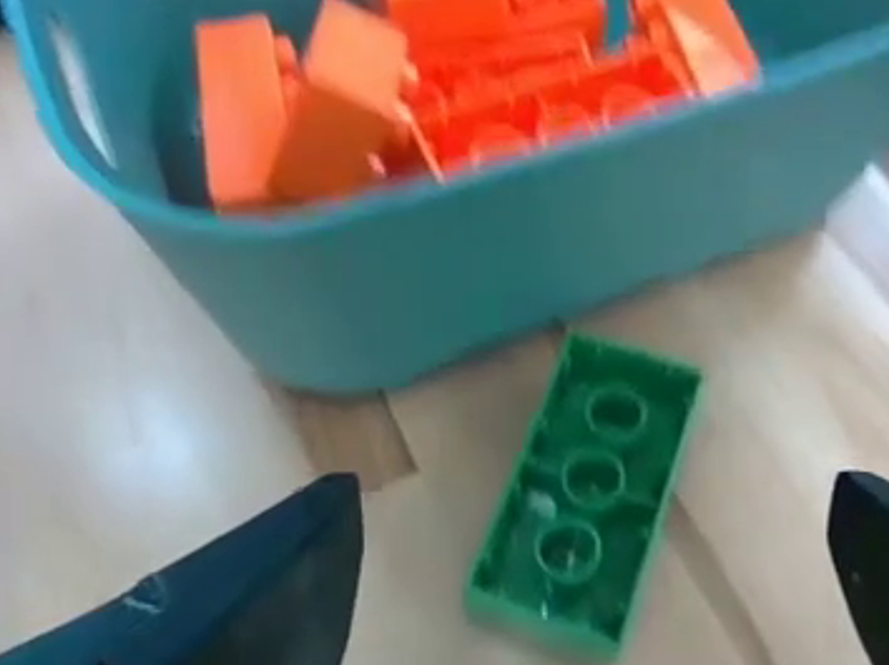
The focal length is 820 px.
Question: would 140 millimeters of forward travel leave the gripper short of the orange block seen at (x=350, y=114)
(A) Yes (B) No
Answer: (B)

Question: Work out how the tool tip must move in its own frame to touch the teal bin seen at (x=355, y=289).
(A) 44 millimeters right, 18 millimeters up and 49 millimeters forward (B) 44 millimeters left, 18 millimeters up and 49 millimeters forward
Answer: (B)

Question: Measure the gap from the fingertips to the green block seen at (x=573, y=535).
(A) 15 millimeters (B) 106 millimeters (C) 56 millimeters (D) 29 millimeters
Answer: (C)

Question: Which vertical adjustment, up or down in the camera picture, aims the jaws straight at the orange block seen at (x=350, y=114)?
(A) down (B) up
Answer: (B)

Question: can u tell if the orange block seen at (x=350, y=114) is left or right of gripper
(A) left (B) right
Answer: (A)

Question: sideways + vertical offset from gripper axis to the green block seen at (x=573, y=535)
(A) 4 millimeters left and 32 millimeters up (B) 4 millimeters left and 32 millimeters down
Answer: (B)

